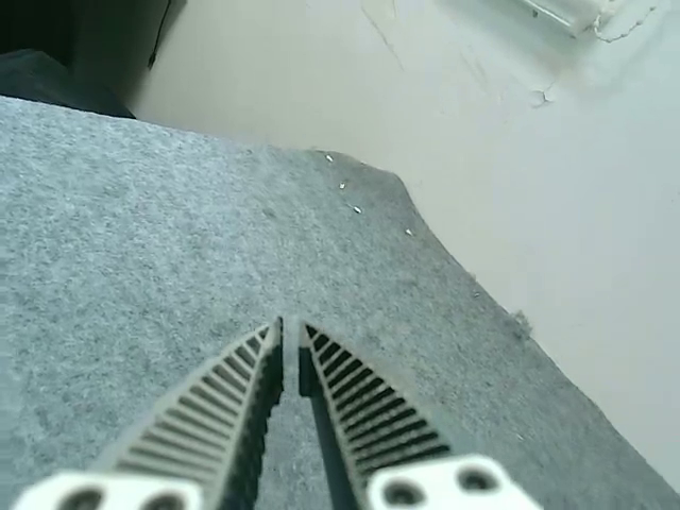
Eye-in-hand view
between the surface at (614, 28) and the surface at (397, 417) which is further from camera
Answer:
surface at (614, 28)
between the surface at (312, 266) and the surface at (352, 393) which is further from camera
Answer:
surface at (312, 266)
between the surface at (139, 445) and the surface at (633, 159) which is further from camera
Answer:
surface at (633, 159)
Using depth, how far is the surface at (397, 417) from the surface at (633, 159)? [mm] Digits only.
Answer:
448
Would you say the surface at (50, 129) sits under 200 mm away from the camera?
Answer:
No.
